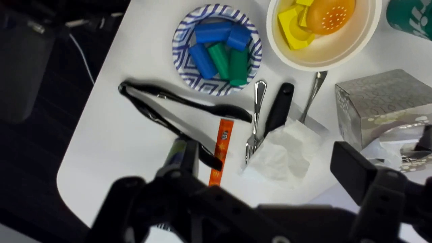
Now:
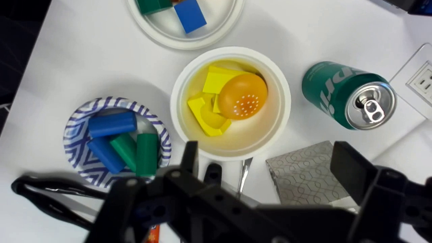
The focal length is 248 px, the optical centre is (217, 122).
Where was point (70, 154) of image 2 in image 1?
[176, 56]
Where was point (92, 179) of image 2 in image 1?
[190, 82]
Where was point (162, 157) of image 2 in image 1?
[252, 66]
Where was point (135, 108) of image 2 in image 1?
[237, 17]
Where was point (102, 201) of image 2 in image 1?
[186, 107]
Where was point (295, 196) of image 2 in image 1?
[369, 105]
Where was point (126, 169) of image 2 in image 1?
[215, 78]
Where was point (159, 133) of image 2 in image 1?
[254, 42]
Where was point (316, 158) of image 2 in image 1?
[388, 80]
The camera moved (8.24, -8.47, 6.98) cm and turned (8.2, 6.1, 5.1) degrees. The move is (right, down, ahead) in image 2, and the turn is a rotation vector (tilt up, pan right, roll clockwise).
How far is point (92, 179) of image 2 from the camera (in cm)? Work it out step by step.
Same point in image 1: (190, 82)
Lens distortion: small
Without the rotation = (190, 82) rotated by (-8.2, -6.1, -5.1) degrees = (161, 121)
Disparity in x = 161 − 92 = 69 px
Pixels from centre = 161 − 217 = -56 px
Depth = (focal length × move right − pixels from centre × move ahead) ÷ disparity = (248 × 8.24 − (-56) × 6.98) ÷ 69 = (2043.52 − (-390.88)) ÷ 69 = 2434.4 ÷ 69 = 35.3 cm
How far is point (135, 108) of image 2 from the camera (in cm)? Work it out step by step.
Same point in image 1: (237, 17)
Lens distortion: small
Without the rotation = (237, 17) rotated by (-8.2, -6.1, -5.1) degrees = (203, 57)
Disparity in x = 203 − 135 = 68 px
Pixels from centre = 203 − 217 = -14 px
Depth = (focal length × move right − pixels from centre × move ahead) ÷ disparity = (248 × 8.24 − (-14) × 6.98) ÷ 68 = (2043.52 − (-97.72)) ÷ 68 = 2141.24 ÷ 68 = 31.5 cm
